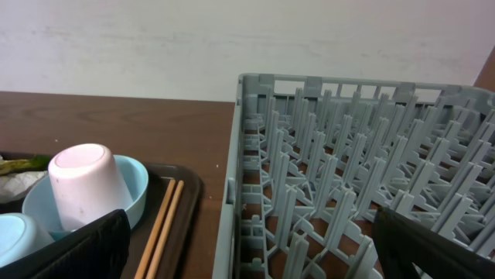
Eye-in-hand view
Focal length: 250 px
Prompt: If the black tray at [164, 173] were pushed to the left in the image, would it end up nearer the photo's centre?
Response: No

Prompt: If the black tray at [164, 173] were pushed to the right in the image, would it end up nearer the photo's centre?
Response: Yes

